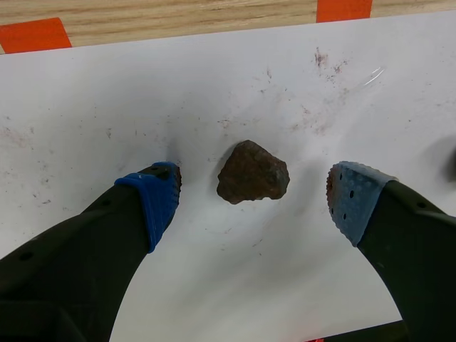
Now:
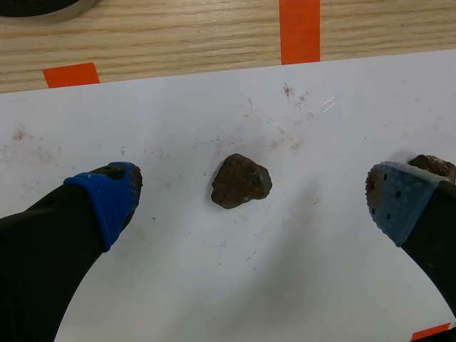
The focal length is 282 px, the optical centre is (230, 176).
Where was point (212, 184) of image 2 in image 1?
[218, 176]
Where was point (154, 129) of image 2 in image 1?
[146, 107]
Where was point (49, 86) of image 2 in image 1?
[5, 51]
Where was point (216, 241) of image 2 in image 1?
[220, 229]
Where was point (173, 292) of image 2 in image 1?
[173, 275]
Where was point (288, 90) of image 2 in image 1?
[320, 58]
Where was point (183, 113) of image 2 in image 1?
[182, 87]
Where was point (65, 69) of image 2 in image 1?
[21, 27]
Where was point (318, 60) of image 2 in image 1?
[368, 15]
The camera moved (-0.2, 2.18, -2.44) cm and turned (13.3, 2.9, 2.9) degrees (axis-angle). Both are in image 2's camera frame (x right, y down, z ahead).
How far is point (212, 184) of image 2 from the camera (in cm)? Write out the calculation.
Same point in image 1: (218, 176)
Lens distortion: small
Without the rotation = (218, 176) rotated by (-13.3, -2.9, -2.9) degrees = (205, 244)
Disparity in y = 244 − 184 = 60 px
Pixels from centre = 244 − 176 = 68 px
Depth = (focal length × move down − pixels from centre × move ahead) ÷ disparity = (282 × 2.18 − 68 × (-2.44)) ÷ 60 = (614.76 − (-165.92)) ÷ 60 = 780.68 ÷ 60 = 13.0 cm
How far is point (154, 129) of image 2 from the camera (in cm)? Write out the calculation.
Same point in image 1: (146, 107)
Lens distortion: small
Without the rotation = (146, 107) rotated by (-13.3, -2.9, -2.9) degrees = (131, 178)
Disparity in y = 178 − 129 = 49 px
Pixels from centre = 178 − 176 = 2 px
Depth = (focal length × move down − pixels from centre × move ahead) ÷ disparity = (282 × 2.18 − 2 × (-2.44)) ÷ 49 = (614.76 − (-4.88)) ÷ 49 = 619.64 ÷ 49 = 12.6 cm
